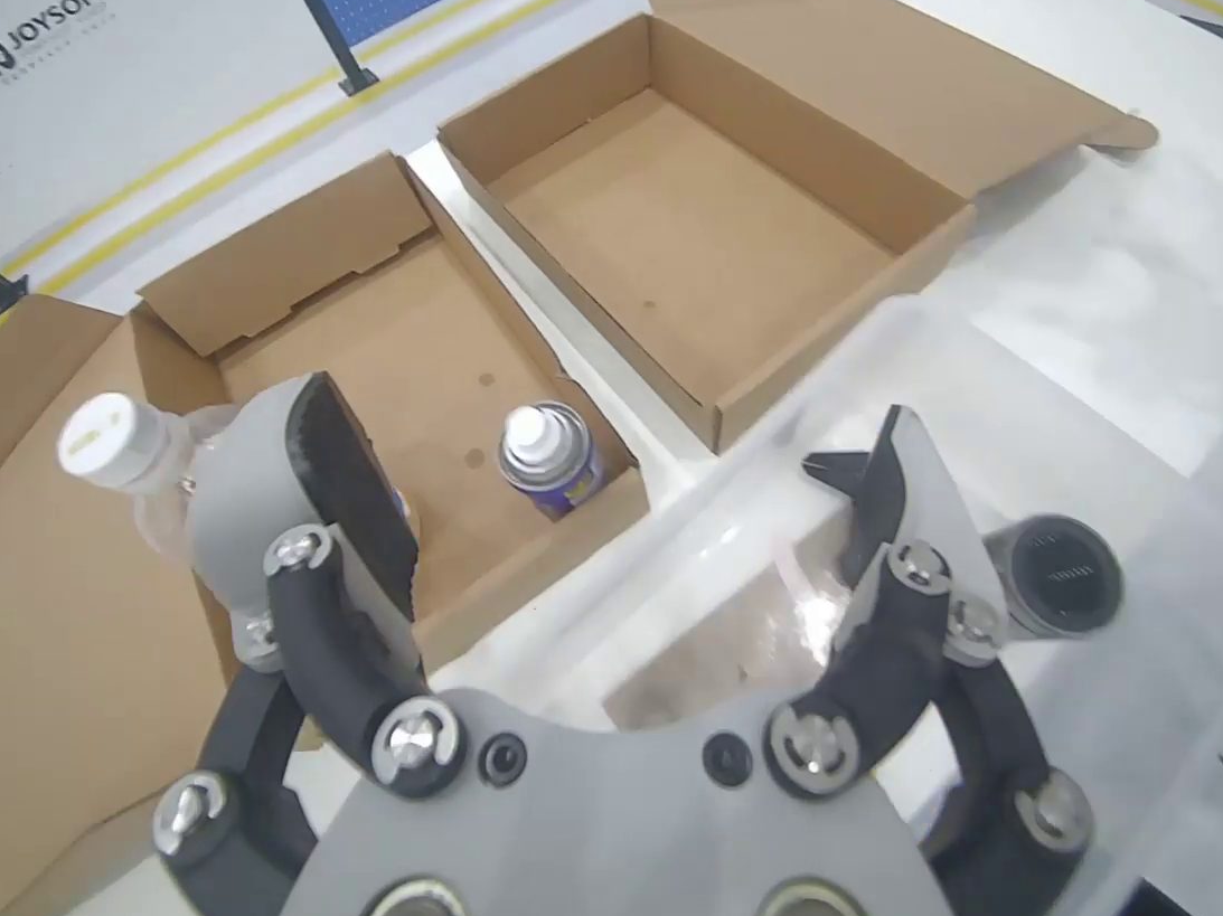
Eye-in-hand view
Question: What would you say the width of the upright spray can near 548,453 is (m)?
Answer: Approximately 0.043 m.

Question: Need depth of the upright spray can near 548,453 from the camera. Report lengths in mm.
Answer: Estimated at 229 mm.

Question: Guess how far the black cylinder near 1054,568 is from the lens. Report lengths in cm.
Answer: 21.5 cm or so.

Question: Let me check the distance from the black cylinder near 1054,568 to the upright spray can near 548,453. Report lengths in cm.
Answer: 21.8 cm or so.

